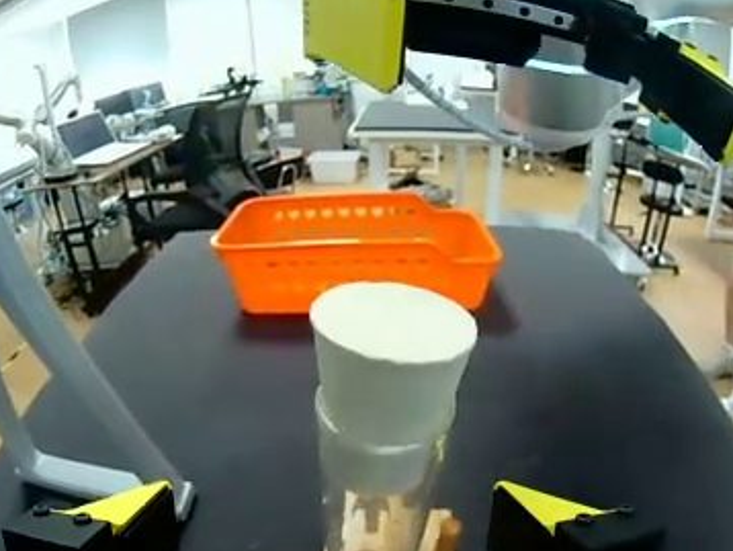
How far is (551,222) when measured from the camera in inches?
99.10

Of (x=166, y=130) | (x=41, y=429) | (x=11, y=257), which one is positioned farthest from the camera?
(x=166, y=130)

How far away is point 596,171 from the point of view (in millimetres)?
2130

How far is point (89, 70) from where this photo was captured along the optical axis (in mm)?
4653

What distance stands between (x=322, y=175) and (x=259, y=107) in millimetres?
961

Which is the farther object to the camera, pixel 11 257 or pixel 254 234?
pixel 254 234

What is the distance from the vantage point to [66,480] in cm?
24.0

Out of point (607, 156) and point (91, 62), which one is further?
point (91, 62)

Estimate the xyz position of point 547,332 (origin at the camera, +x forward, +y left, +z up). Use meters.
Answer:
(0.425, -0.190, -0.055)

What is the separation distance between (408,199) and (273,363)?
0.268m

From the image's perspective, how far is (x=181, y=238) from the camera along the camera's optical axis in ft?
2.215

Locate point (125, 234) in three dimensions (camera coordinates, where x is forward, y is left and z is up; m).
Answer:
(2.281, 1.403, 0.277)

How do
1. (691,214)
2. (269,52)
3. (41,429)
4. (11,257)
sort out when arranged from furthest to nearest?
(269,52) > (691,214) > (41,429) > (11,257)

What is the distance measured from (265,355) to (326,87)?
3.815m

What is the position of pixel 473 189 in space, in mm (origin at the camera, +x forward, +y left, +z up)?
(3498, -893, 724)

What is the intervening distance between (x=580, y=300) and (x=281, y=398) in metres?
0.365

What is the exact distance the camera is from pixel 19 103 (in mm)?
3898

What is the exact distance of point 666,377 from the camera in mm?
353

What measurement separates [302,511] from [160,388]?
188 millimetres

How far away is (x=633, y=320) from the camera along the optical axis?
44.3cm

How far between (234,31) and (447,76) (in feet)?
8.468

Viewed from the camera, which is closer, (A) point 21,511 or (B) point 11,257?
(B) point 11,257

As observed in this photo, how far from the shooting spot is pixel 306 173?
3759 mm
